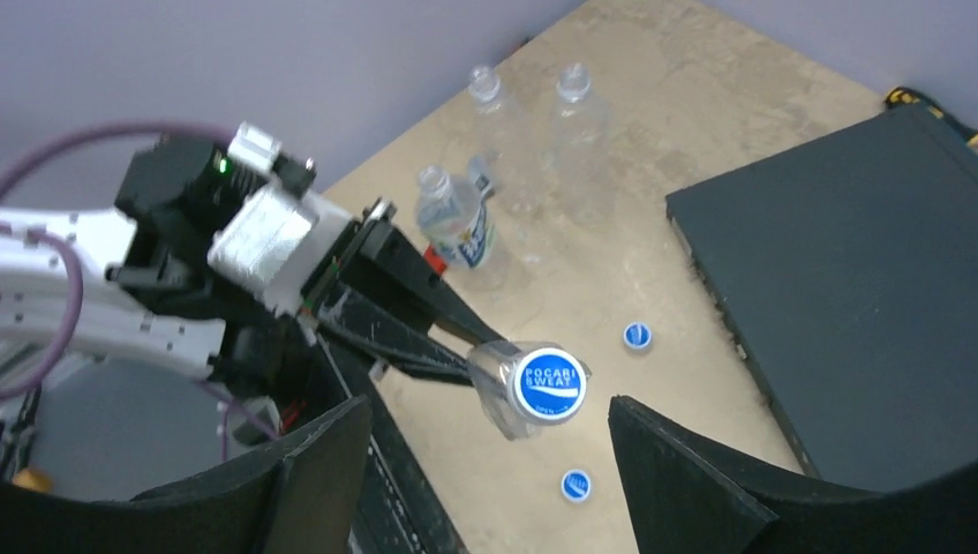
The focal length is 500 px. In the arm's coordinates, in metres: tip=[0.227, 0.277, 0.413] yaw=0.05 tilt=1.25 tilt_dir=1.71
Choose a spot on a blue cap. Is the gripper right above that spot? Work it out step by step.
Blue cap: at (576, 484)
Spot straight below the gripper: (600, 512)
Offset right in the picture ≈ -0.021 m
Offset up in the picture ≈ 0.026 m
Picture right, in the arm's axes = (cos(yaw), sin(yaw)) = (cos(0.05), sin(0.05)) = (0.999, 0.050)
Picture up, in the arm's axes = (-sin(yaw), cos(yaw)) = (-0.050, 0.999)
Move = offset right × picture right + offset up × picture up = -0.021 × (0.999, 0.050) + 0.026 × (-0.050, 0.999) = (-0.022, 0.025) m
New position = tip + move = (0.227, 0.277) + (-0.022, 0.025) = (0.205, 0.302) m
Distance to move = √((-0.022)² + 0.025²) = 0.033 m
Lined up (within 0.02 m)? 0.033 ≥ 0.02, so no
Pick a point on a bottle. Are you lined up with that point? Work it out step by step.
Bottle: at (581, 112)
Spot straight below the gripper: (600, 512)
Offset right in the picture ≈ 0.032 m (measured in the arm's xy plane; from this camera angle, the point appears left of the landing spot)
Offset up in the picture ≈ 0.344 m
Picture right, in the arm's axes = (cos(yaw), sin(yaw)) = (cos(0.05), sin(0.05)) = (0.999, 0.050)
Picture up, in the arm's axes = (-sin(yaw), cos(yaw)) = (-0.050, 0.999)
Move = offset right × picture right + offset up × picture up = 0.032 × (0.999, 0.050) + 0.344 × (-0.050, 0.999) = (0.015, 0.345) m
New position = tip + move = (0.227, 0.277) + (0.015, 0.345) = (0.242, 0.622) m
Distance to move = √(0.015² + 0.345²) = 0.345 m
Lined up (within 0.02 m)? 0.345 ≥ 0.02, so no
